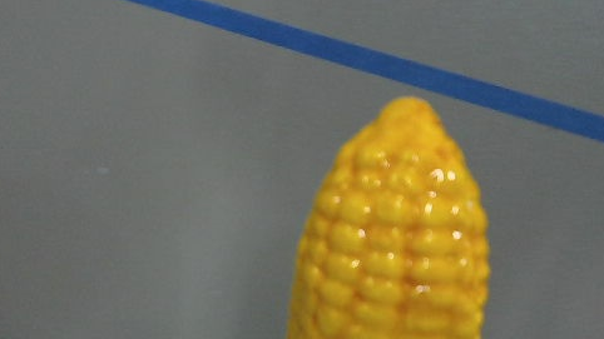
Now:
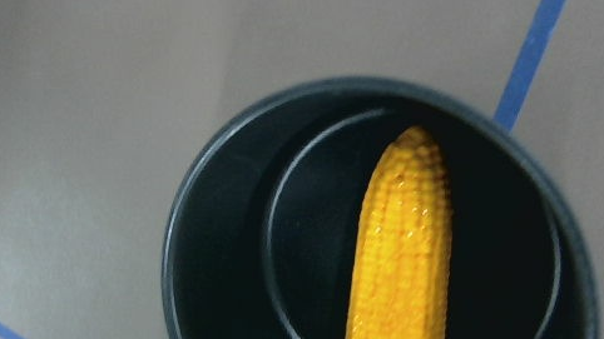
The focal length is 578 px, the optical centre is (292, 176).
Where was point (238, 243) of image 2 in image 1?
out of view
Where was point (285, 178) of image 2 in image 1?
out of view
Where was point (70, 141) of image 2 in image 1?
out of view
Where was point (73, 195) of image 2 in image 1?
out of view
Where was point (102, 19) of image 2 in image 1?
out of view
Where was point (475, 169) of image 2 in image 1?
out of view
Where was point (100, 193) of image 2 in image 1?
out of view
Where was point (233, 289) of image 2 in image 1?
out of view
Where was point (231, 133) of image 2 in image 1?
out of view
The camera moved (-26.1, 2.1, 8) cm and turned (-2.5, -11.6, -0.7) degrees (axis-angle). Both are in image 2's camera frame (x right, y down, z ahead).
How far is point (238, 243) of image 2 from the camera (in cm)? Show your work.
In image 1: out of view, so can't triangulate
Depth ≈ 30.1 cm
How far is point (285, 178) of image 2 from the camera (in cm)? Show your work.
In image 1: out of view, so can't triangulate
Depth ≈ 31.2 cm
